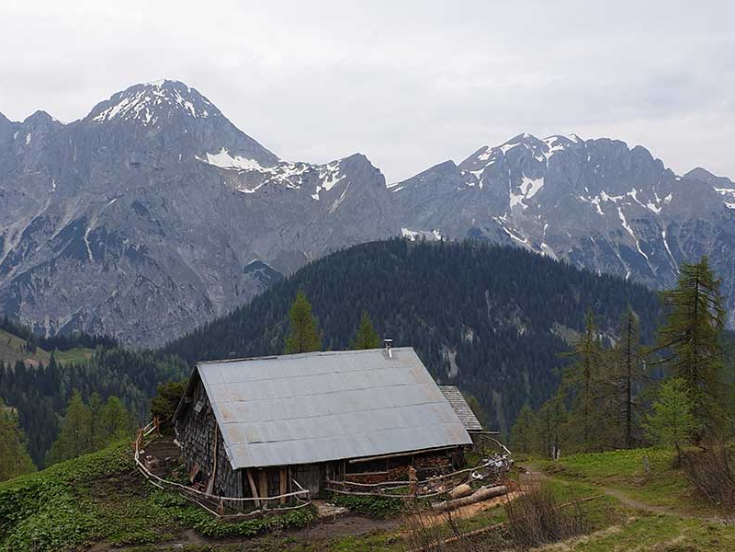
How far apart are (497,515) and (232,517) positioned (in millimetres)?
11789

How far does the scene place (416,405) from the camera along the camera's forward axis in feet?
123

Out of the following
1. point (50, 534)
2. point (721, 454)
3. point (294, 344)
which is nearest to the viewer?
point (721, 454)

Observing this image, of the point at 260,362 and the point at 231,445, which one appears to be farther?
the point at 260,362

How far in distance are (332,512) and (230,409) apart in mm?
8057

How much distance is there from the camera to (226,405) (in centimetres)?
3507

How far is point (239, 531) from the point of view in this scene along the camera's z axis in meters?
28.5

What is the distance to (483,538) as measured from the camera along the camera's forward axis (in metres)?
23.5

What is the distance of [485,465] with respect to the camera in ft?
117

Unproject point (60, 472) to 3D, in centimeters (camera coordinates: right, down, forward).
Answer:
(-1781, 1139, 3866)

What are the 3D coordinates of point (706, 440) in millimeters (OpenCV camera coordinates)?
(17982, 8720, 34276)

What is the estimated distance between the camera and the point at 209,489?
3428 centimetres

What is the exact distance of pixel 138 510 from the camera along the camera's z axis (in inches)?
1273

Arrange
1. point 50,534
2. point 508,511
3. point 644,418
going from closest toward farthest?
point 508,511 → point 50,534 → point 644,418

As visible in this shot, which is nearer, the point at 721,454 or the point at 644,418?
the point at 721,454

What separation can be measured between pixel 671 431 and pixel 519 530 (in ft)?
66.4

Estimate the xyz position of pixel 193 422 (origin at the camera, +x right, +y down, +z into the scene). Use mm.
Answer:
(-10510, 8870, 40016)

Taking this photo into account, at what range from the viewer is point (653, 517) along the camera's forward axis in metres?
24.4

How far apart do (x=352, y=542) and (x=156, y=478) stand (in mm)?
15455

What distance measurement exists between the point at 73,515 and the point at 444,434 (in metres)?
18.7

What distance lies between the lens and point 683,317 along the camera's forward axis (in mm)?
41335

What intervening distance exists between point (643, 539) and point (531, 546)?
12.6 ft

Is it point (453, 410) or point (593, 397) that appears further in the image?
point (593, 397)
